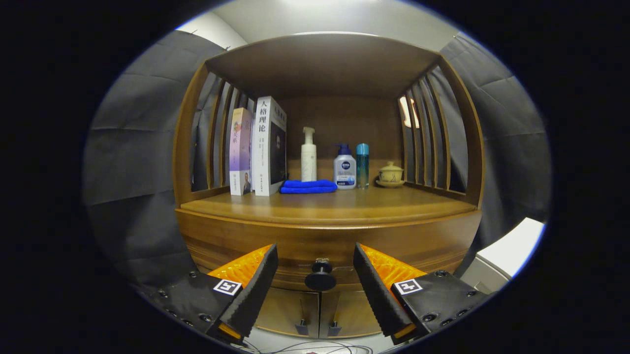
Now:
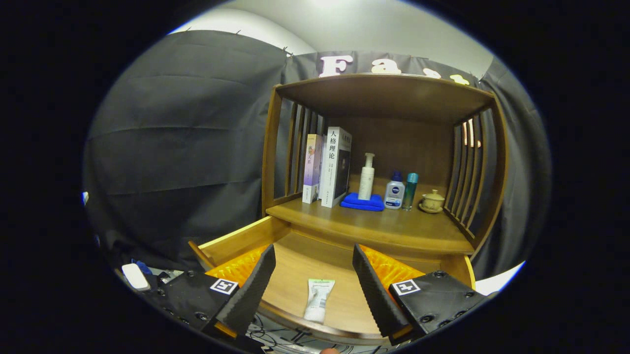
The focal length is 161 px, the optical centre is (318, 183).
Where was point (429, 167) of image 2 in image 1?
[377, 142]
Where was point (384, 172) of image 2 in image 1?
[327, 153]
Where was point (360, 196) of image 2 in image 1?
[304, 179]
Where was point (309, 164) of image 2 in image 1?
[235, 143]
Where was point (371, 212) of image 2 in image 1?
[322, 194]
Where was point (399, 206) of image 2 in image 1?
[354, 184]
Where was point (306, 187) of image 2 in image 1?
[233, 173]
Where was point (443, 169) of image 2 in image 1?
[393, 142]
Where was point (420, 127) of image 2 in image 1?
[360, 102]
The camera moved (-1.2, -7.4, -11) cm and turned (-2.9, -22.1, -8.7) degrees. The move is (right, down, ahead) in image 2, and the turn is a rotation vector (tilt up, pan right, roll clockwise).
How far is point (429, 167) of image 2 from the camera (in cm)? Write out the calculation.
Same point in image 1: (377, 142)
Lens distortion: too large to triangulate
Depth by eye ~ 50.1 cm
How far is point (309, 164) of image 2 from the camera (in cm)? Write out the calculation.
Same point in image 1: (235, 143)
Lens distortion: too large to triangulate
Depth by eye ~ 46.5 cm
